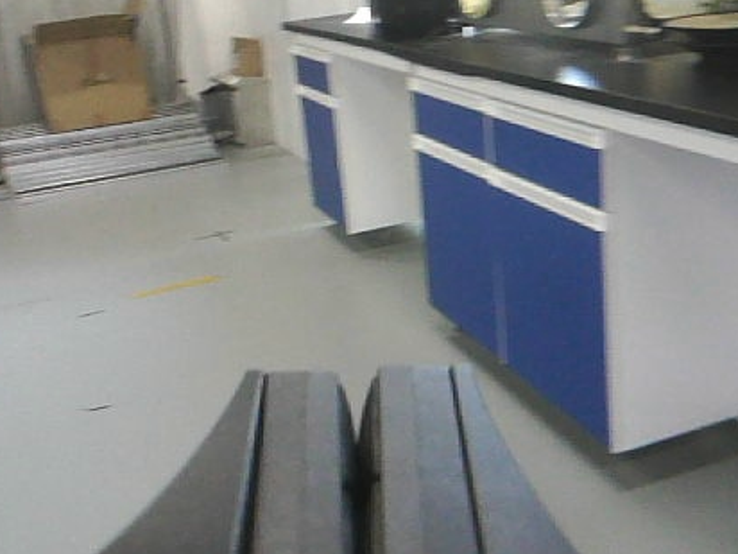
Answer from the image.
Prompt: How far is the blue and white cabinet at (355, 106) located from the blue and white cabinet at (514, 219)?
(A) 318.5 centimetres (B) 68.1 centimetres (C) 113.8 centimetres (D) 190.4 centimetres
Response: C

